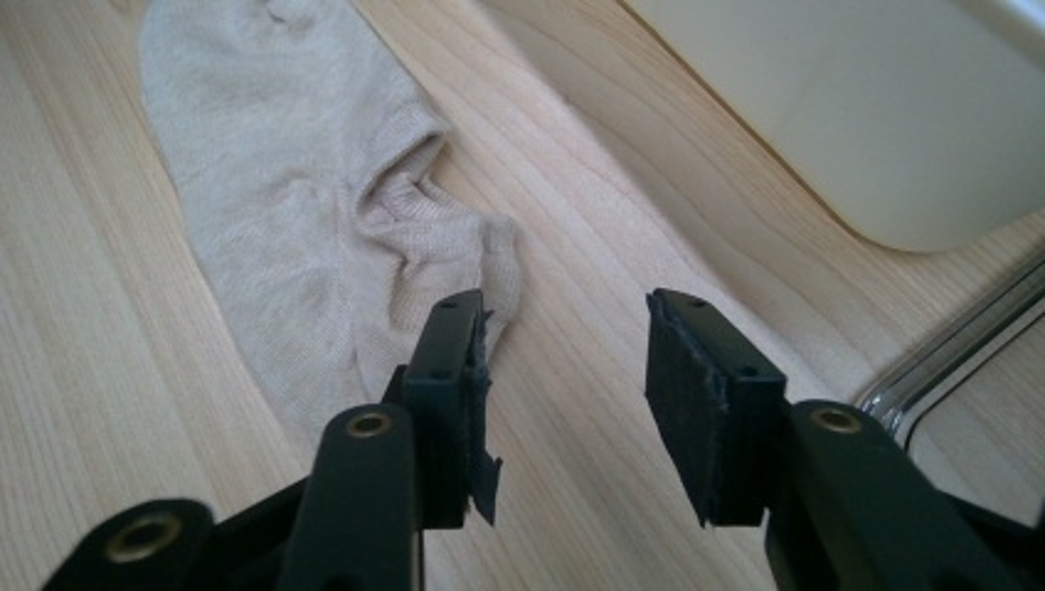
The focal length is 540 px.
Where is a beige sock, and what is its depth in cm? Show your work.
Position in the image: (299, 129)
Edges: (193, 242), (434, 113)
Size in pixels = sqrt((434 - 193)^2 + (242 - 113)^2) = 273 px
Real size: about 8.7 cm
Distance from the camera = focal length * real size / size in pixels = 540 * 8.7 / 273 = 17.2 cm
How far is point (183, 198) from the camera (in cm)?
17.3
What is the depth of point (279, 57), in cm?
19.0
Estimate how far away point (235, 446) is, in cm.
14.6
